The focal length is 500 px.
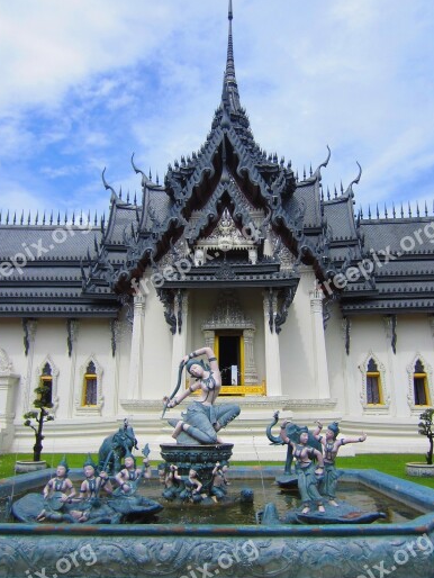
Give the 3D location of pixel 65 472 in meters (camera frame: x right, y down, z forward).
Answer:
(-1.57, 1.90, 5.18)

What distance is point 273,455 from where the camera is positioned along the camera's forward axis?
12.9 meters

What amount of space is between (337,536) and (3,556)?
257cm

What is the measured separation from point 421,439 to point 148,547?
543 inches

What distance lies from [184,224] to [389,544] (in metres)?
12.8

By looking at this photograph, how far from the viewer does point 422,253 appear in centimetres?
1880

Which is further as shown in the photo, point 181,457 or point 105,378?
point 105,378

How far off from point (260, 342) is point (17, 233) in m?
12.1

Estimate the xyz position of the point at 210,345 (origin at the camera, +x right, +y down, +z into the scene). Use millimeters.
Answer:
(-190, 1752, 15474)

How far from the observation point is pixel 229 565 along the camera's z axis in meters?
3.69

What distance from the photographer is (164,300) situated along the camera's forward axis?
15.1 metres

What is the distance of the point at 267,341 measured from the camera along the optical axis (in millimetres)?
14621

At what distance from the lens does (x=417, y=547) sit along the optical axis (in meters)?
3.76

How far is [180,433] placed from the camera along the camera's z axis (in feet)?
21.1

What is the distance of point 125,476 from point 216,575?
73.5 inches

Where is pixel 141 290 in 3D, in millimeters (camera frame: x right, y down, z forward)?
(-2419, 53, 16006)

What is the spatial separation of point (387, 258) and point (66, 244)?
12.9 m

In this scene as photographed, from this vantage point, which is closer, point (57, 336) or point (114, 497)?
point (114, 497)

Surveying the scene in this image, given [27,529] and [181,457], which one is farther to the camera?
[181,457]

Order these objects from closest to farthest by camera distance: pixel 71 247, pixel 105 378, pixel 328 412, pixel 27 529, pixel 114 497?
pixel 27 529 < pixel 114 497 < pixel 328 412 < pixel 105 378 < pixel 71 247

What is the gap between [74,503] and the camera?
5.00m

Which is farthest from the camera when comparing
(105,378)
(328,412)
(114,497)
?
(105,378)

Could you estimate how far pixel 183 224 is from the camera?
15.7 meters
